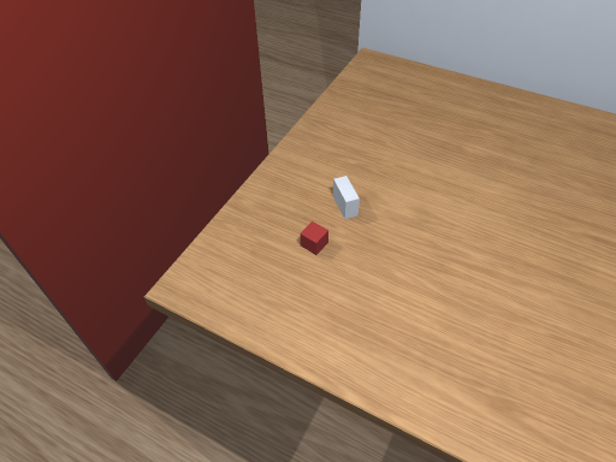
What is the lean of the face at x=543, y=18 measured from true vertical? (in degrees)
around 0 deg

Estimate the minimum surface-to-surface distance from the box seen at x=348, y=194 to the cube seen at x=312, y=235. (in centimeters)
around 5.9 cm

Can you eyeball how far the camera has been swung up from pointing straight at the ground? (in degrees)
around 40 deg

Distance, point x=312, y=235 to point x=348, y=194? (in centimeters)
around 10.1 cm

